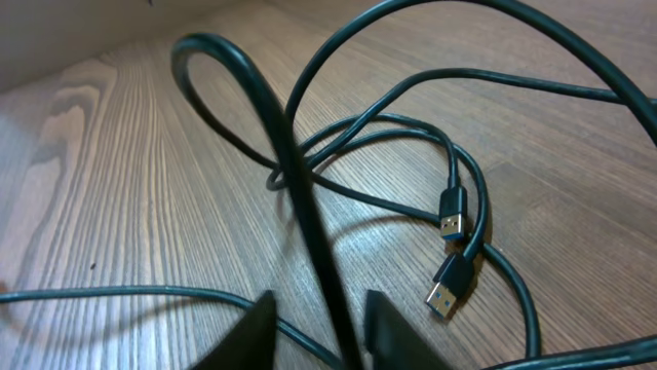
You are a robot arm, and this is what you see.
| width of the small USB plug seen at 453,214 in scene (millimeters) | 14 |
